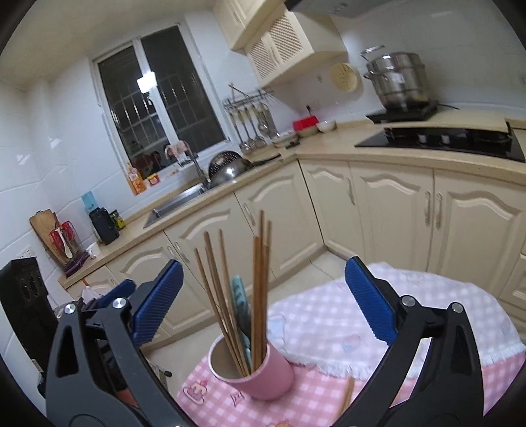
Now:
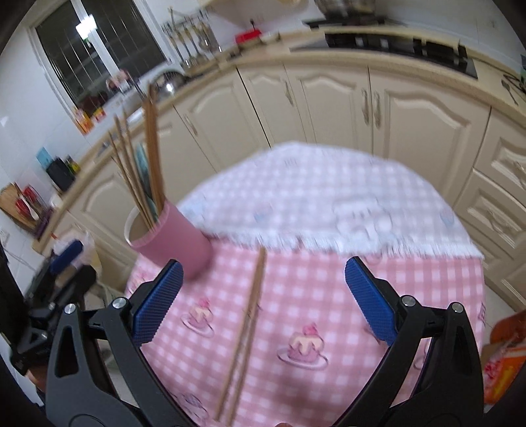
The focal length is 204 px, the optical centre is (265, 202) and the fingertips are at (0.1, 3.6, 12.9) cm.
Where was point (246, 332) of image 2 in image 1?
out of view
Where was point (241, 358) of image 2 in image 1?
out of view
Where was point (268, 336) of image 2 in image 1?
out of view
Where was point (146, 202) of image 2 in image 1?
[237, 336]
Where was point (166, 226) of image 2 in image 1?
[265, 370]
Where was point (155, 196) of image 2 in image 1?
[254, 338]
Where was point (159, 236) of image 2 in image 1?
[256, 379]
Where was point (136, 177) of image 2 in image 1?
[228, 307]
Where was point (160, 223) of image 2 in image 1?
[260, 368]
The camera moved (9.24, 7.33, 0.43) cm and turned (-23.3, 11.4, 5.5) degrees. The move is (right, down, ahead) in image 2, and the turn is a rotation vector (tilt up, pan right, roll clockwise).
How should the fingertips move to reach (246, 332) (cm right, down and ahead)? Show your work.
Same point in image 1: out of view, so can't triangulate
Estimated depth ~ 20.4 cm
Right of the camera ~ -2.2 cm
Down from the camera ~ 15.3 cm
Offset = (right, down, depth) - fingertips = (-2.2, 15.3, 20.4) - (0.1, 3.6, 12.9) = (-2.3, 11.7, 7.5) cm
Would closing now pinch that exact spot? no
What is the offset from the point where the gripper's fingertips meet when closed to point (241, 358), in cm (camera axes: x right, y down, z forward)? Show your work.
Same point in image 1: out of view, so can't triangulate
Estimated depth ~ 18.3 cm
Right of the camera ~ -2.8 cm
Down from the camera ~ 18.2 cm
Offset = (right, down, depth) - fingertips = (-2.8, 18.2, 18.3) - (0.1, 3.6, 12.9) = (-2.9, 14.6, 5.4) cm
Would closing now pinch that exact spot? no
